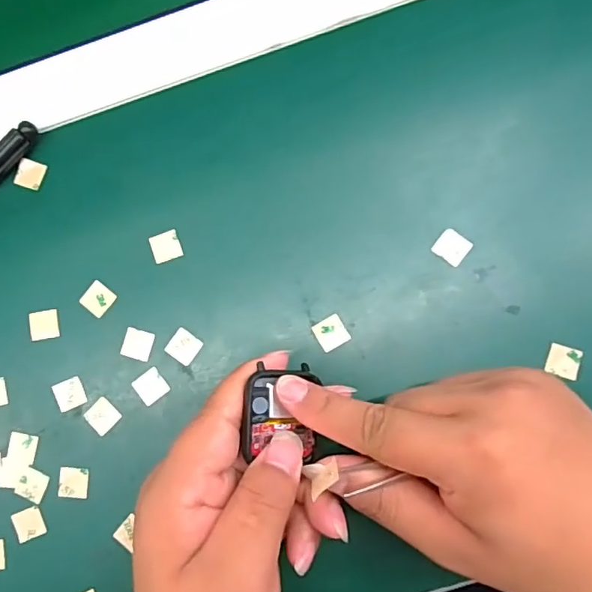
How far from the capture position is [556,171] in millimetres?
309

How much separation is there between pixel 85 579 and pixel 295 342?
0.167 meters

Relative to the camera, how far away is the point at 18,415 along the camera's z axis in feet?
0.885

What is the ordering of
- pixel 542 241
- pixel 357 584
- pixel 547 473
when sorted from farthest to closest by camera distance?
pixel 542 241
pixel 357 584
pixel 547 473

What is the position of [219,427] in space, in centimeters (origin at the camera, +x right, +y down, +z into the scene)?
(-3.3, 5.5, 22.0)

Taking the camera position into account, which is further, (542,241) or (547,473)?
(542,241)

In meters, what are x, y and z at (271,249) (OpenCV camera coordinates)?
(-0.015, -0.025, 0.293)

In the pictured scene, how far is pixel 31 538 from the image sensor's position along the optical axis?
0.261m

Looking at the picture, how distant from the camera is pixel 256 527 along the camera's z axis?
0.200 metres

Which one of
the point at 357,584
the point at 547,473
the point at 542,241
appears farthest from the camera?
the point at 542,241

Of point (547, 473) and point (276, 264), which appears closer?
point (547, 473)

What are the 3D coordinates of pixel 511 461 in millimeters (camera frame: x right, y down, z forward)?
(74, 59, 199)

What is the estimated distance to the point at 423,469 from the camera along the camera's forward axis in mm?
209

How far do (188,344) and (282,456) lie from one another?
0.285ft

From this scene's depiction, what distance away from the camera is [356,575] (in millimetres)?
270

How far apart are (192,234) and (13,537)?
190 mm

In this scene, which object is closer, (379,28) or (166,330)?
(166,330)

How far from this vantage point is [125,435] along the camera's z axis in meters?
0.273

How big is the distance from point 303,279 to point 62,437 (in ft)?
0.510

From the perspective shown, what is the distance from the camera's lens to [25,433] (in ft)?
0.882

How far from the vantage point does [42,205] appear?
288 mm

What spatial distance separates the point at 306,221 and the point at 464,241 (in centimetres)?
8.3

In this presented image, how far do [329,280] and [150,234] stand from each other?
10.1 centimetres
